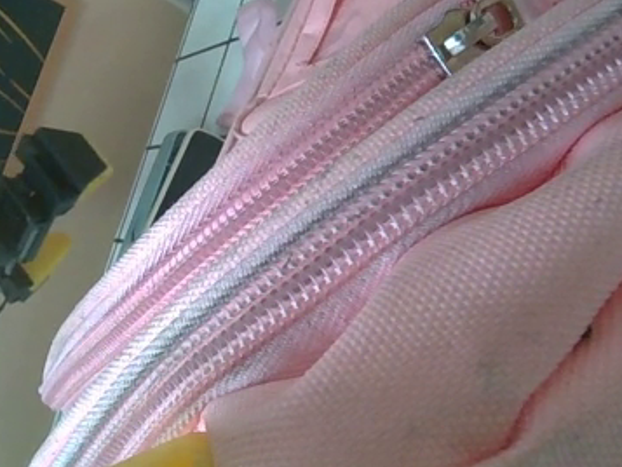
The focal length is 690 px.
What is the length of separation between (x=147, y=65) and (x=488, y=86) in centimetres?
74.4

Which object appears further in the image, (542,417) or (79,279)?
(79,279)

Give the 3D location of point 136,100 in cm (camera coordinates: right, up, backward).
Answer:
(-19.9, 15.2, -76.5)

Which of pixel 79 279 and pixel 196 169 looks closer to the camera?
pixel 196 169

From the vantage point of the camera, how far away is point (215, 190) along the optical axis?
0.303ft

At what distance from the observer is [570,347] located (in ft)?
0.237

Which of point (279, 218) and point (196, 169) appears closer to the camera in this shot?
point (279, 218)

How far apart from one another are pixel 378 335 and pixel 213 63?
1.971ft

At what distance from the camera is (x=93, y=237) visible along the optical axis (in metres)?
0.732

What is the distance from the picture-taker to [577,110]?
80 mm

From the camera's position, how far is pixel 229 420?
0.247ft

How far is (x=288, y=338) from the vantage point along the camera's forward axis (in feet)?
0.269

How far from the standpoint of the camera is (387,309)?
0.073 m

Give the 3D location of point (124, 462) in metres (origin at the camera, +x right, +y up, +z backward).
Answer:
(-0.022, -0.027, -0.078)

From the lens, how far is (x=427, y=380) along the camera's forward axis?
6.7 centimetres

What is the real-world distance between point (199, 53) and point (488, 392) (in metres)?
0.646

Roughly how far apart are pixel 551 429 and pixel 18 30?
73.8 centimetres
